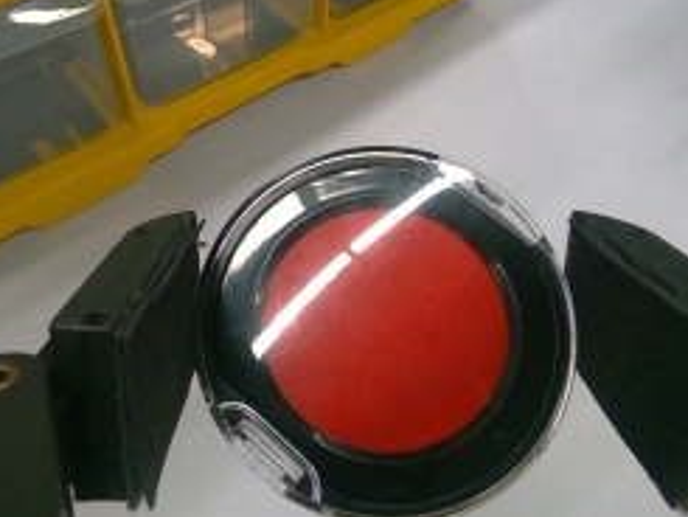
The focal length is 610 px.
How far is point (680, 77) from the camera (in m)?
0.38
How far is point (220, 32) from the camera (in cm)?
30.2
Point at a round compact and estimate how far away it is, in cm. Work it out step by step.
Pixel: (388, 332)
Edge pixels: (203, 335), (571, 335)
Size in the image = 571 - 203 = 368 px
Physical size ≈ 5.0 cm
Depth = focal length · physical size / size in the image = 610 · 5.0 / 368 = 8.3 cm
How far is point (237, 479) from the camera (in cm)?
22.4
